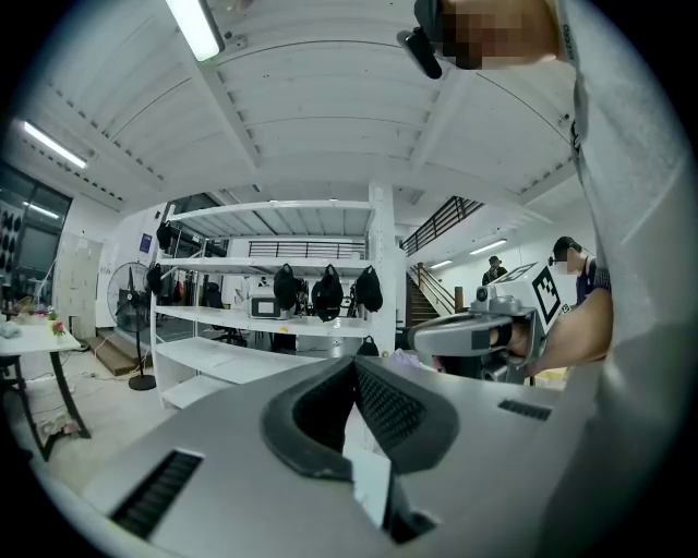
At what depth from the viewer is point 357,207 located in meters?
1.034

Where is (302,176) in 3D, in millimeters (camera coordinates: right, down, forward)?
(-527, -1167, 1660)

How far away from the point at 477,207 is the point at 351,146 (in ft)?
9.402

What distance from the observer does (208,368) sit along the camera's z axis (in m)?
0.876

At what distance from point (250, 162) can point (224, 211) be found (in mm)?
899

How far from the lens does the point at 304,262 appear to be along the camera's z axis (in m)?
0.980

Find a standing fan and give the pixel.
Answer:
(134, 300)

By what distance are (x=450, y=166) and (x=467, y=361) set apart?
7.630ft

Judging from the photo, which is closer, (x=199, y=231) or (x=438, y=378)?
(x=438, y=378)

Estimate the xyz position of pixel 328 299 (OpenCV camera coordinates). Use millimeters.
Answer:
(-112, 117, 900)

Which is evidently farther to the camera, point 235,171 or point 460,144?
point 235,171

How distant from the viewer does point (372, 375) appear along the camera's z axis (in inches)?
3.60

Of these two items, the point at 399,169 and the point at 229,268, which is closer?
the point at 229,268

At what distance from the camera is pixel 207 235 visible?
1.532 meters

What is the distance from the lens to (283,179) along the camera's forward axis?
1675 millimetres

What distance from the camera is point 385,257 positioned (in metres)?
1.041

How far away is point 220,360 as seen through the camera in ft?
3.424

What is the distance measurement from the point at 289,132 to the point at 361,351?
204.6 cm
